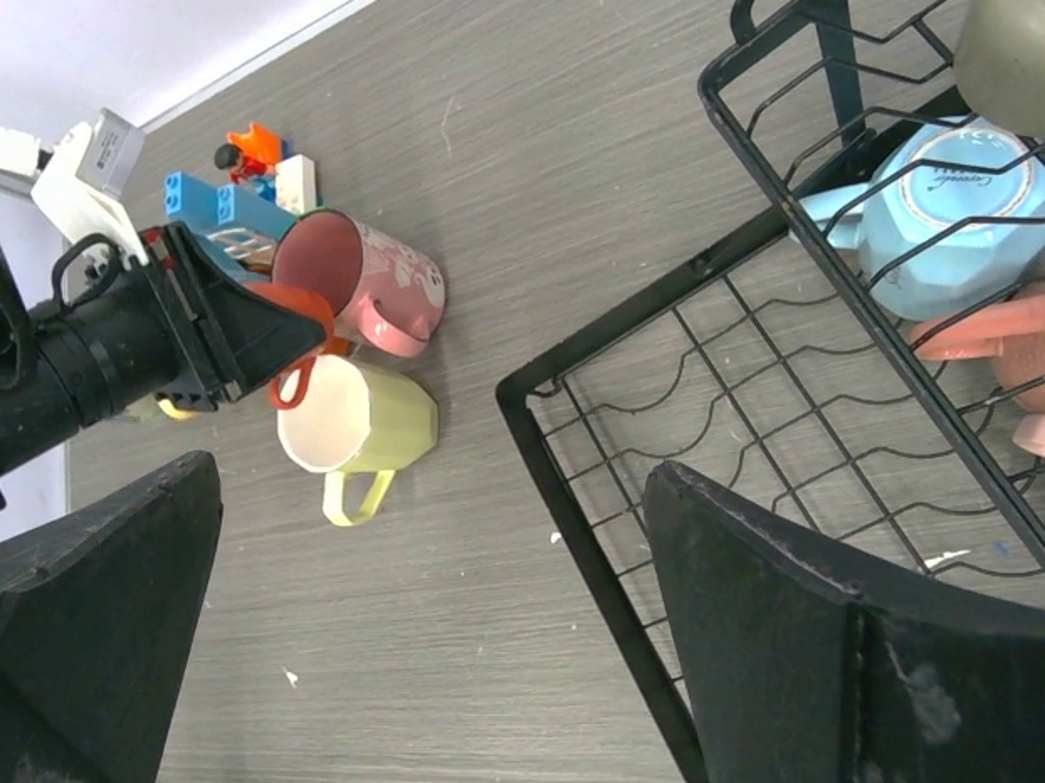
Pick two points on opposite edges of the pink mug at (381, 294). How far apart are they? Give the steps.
Real span ≈ 13.4 cm
Opposite edges: (281, 242), (438, 323)
Apparent span = √((438 − 281)² + (323 − 242)²) = 177 px
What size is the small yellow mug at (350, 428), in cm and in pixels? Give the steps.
Real span ≈ 9.0 cm
Opposite edges: (314, 471), (398, 375)
Apparent span = √((398 − 314)² + (471 − 375)²) = 128 px
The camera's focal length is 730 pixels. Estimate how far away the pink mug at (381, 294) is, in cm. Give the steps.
Distance = focal length × real span ÷ apparent span = 730 × 13.4 ÷ 177 = 55.3 cm
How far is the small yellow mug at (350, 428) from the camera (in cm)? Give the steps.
Distance = focal length × real span ÷ apparent span = 730 × 9.0 ÷ 128 = 51.3 cm
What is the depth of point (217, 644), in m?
0.683
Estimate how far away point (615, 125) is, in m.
0.540
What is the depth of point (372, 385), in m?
0.495
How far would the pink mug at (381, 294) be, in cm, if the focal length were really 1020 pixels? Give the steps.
Distance = focal length × real span ÷ apparent span = 1020 × 13.4 ÷ 177 = 77.2 cm
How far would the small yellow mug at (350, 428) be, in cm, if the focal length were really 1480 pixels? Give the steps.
Distance = focal length × real span ÷ apparent span = 1480 × 9.0 ÷ 128 = 104.1 cm
